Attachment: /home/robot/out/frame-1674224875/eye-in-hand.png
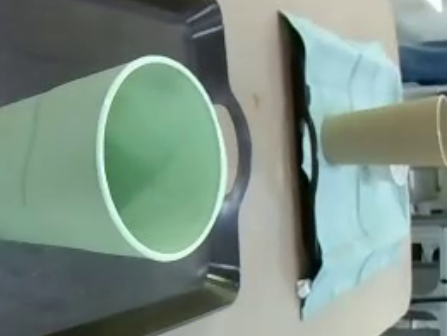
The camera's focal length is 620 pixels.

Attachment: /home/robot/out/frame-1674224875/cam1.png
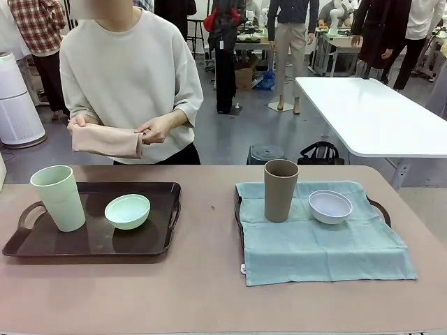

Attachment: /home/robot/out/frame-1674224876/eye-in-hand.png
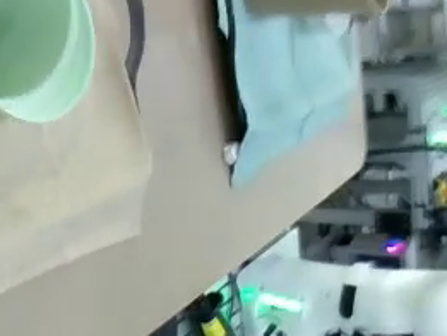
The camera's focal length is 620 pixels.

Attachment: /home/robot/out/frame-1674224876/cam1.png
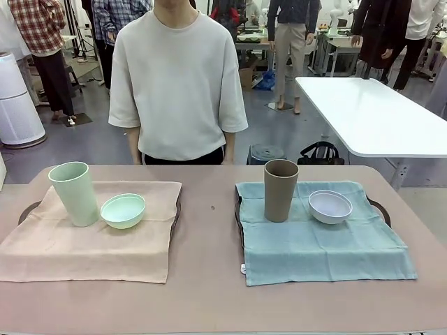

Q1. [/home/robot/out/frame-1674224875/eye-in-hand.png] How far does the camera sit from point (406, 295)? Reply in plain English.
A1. Measured from the camera, point (406, 295) is 114.5 centimetres away.

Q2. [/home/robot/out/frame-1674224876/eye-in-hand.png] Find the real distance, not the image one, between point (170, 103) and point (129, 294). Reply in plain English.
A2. The distance separating point (170, 103) and point (129, 294) is roughly 19.2 centimetres.

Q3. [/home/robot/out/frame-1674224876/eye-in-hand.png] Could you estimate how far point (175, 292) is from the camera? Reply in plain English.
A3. From where the picture was taken, point (175, 292) is about 63.1 centimetres away.

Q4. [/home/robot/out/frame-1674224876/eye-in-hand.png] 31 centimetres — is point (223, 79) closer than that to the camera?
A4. Nope.

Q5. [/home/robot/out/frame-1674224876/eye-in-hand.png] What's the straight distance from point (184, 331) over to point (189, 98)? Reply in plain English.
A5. Between point (184, 331) and point (189, 98), the distance is 40.2 centimetres.

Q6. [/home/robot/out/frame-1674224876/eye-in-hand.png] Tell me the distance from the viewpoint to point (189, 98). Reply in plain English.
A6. Point (189, 98) sits 64.8 centimetres from the camera.

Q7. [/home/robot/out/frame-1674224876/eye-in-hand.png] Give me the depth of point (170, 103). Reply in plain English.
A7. Point (170, 103) has a depth from the camera of 62.0 centimetres.

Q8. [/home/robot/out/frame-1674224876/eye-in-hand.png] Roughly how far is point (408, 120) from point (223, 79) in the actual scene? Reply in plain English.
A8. The distance separating point (408, 120) and point (223, 79) is roughly 177.3 centimetres.

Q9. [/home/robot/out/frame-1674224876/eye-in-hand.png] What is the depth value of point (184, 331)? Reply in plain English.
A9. The distance between the lens and point (184, 331) is 89.8 centimetres.

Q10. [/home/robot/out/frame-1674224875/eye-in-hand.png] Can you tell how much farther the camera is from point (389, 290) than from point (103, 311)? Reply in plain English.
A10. Point (389, 290) is farther from the camera than point (103, 311) by 60.5 centimetres.

